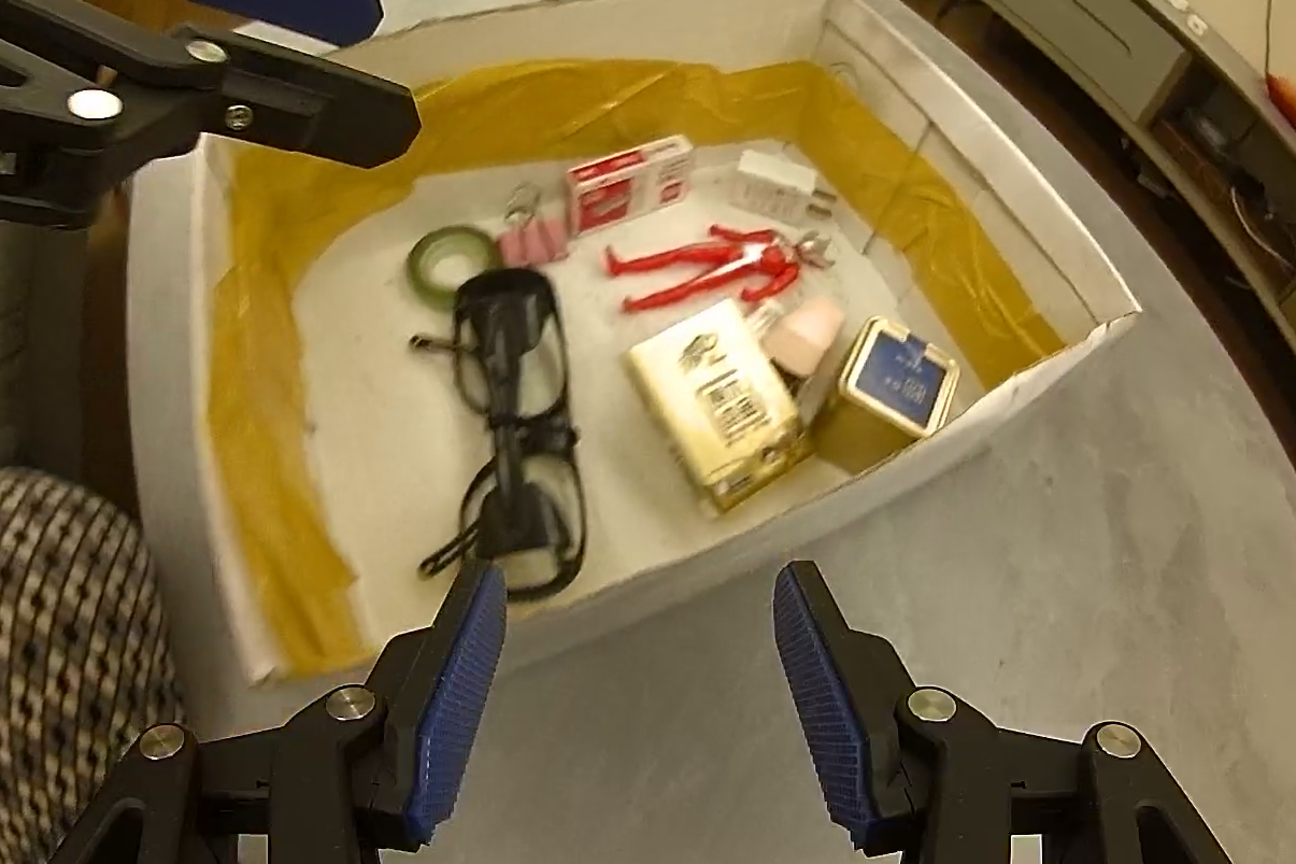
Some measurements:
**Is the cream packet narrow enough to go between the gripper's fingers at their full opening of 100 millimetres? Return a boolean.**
true

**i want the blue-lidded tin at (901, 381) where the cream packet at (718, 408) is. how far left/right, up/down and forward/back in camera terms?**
left by 69 millimetres, down by 10 millimetres, forward by 6 millimetres

